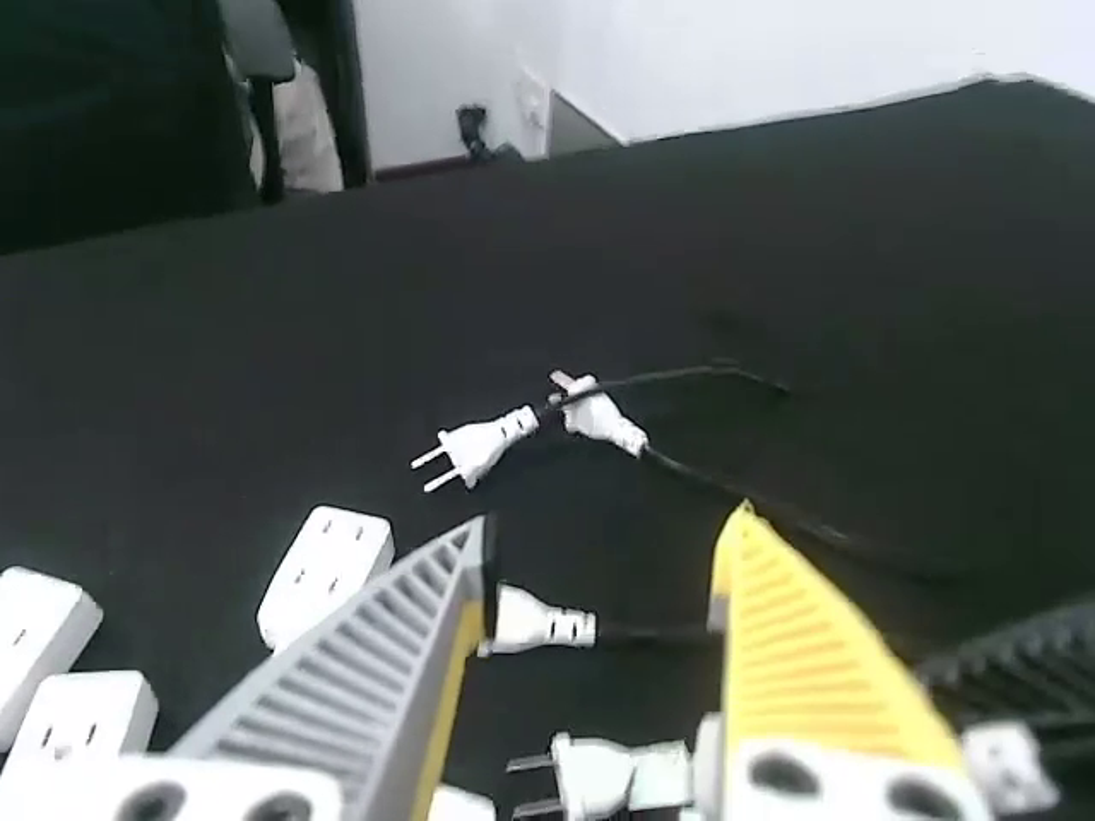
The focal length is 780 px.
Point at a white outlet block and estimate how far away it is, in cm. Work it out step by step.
Location: (339, 548)
Endpoints: (258, 611), (378, 517)
Apparent size = sqrt((378 - 258)^2 + (611 - 517)^2) = 152 px
True size ≈ 4.9 cm
Depth = focal length * true size / apparent size = 780 * 4.9 / 152 = 25.1 cm
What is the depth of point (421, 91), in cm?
165.9
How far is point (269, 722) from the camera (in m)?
0.086
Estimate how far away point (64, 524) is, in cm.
28.6
